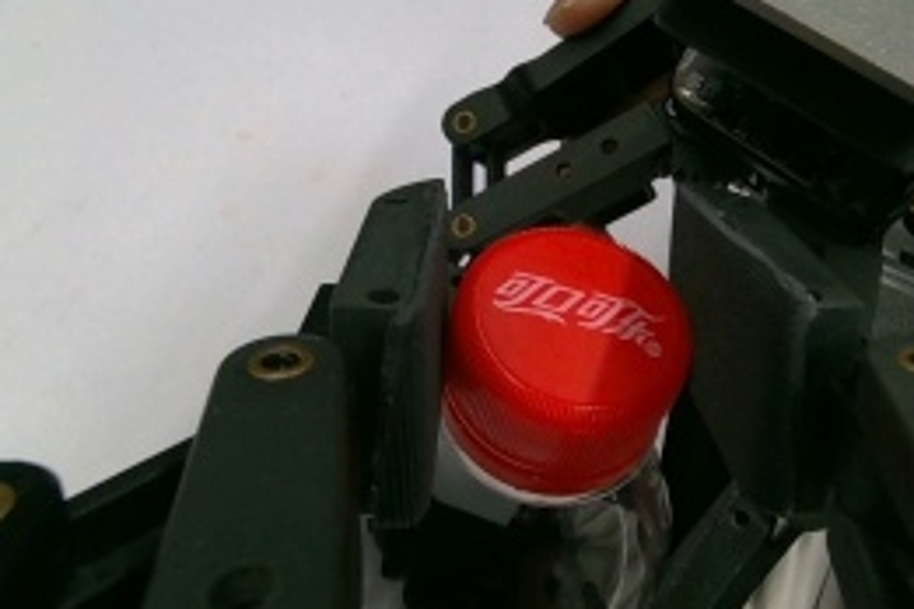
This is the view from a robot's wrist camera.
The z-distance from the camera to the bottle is 5 inches.
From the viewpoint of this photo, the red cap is 4 inches away.
